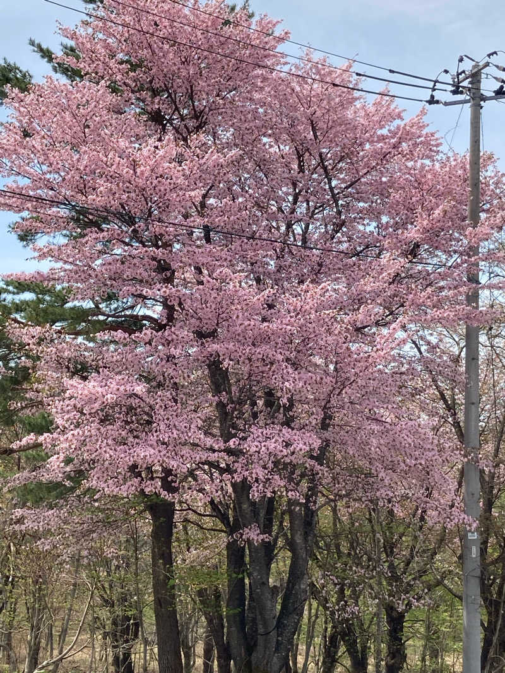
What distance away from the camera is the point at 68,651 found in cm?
830

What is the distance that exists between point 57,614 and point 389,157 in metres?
12.8

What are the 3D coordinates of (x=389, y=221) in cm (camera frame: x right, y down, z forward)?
(258, -216, 1102)

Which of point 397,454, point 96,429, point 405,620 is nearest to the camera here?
point 96,429

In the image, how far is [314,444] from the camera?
7855 mm

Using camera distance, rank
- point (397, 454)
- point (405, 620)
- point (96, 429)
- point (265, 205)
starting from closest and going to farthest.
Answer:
point (96, 429), point (397, 454), point (265, 205), point (405, 620)

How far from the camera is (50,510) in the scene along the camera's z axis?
36.5ft

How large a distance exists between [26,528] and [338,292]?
770 centimetres

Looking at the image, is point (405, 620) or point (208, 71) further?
point (405, 620)

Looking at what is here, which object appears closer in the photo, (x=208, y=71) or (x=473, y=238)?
(x=473, y=238)

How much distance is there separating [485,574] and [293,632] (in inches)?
160

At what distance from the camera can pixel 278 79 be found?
1083 centimetres

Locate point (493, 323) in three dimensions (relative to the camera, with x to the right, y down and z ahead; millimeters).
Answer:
(4717, -259, 11430)

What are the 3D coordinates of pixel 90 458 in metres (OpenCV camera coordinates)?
(-2.52, 1.91, 9.12)

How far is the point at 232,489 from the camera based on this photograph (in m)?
9.73

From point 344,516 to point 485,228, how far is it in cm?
961

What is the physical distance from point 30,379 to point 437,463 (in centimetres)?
712

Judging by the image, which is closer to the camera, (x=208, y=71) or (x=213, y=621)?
(x=208, y=71)

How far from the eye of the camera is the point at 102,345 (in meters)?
10.3

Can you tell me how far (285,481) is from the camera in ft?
28.0

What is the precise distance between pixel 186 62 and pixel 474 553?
30.5 ft

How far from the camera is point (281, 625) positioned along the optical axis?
984 cm

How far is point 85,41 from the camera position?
11461 millimetres
